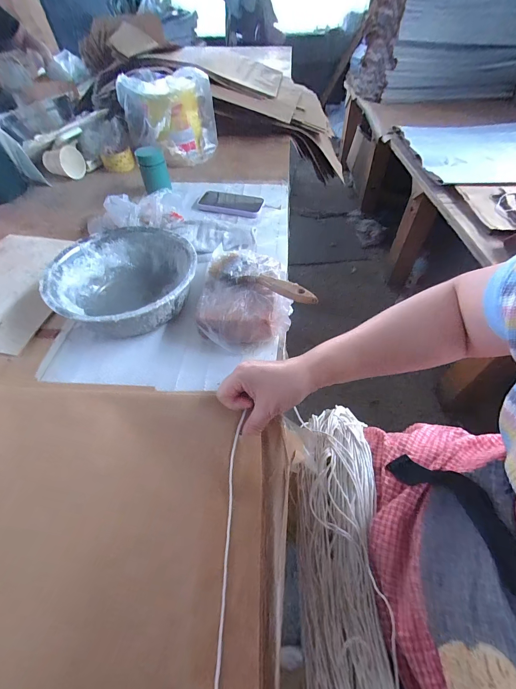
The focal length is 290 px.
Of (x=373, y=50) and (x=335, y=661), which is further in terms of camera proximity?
(x=373, y=50)

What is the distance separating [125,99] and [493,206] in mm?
1122

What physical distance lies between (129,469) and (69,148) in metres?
0.901

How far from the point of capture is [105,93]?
102.6cm

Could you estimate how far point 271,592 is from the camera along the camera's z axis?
0.264m

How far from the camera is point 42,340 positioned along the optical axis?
17.87 inches

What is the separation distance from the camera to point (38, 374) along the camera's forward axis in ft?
1.345

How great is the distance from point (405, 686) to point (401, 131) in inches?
66.89

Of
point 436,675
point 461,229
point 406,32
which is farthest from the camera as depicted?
point 406,32

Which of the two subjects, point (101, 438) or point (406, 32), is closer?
point (101, 438)

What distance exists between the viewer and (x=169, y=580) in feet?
0.834

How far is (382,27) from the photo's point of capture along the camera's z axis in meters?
1.660

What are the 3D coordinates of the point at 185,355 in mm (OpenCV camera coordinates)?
(-108, 16, 427)

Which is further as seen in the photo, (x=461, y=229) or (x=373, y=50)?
(x=373, y=50)

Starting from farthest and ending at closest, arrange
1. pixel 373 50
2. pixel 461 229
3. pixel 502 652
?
pixel 373 50 > pixel 461 229 > pixel 502 652

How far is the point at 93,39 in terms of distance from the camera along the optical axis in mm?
1528

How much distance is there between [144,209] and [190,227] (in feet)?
0.381

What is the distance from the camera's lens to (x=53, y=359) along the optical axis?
426 millimetres

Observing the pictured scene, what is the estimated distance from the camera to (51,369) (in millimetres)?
416

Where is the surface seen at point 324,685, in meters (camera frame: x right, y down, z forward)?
(0.068, 0.345, 0.294)

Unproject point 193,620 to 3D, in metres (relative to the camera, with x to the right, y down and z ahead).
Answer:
(-0.053, 0.228, 0.239)

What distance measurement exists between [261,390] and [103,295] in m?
0.349

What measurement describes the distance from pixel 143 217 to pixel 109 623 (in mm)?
641
